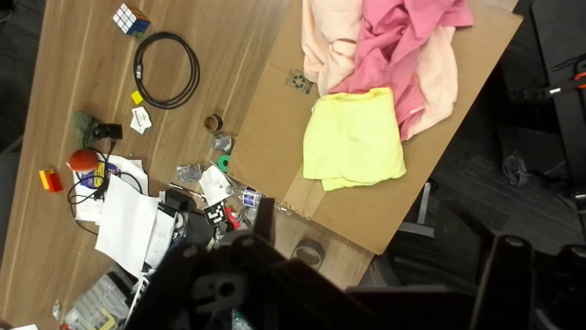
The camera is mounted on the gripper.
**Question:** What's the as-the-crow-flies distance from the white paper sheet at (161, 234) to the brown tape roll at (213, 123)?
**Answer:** Estimated: 39.3 cm.

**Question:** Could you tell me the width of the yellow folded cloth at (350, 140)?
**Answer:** The yellow folded cloth at (350, 140): about 16.8 cm.

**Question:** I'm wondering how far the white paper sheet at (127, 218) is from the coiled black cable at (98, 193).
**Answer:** Looks like 14.7 cm.

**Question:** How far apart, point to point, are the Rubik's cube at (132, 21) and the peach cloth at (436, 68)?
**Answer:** They're about 81.0 cm apart.

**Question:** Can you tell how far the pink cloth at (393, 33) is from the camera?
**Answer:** It's about 49.0 cm away.

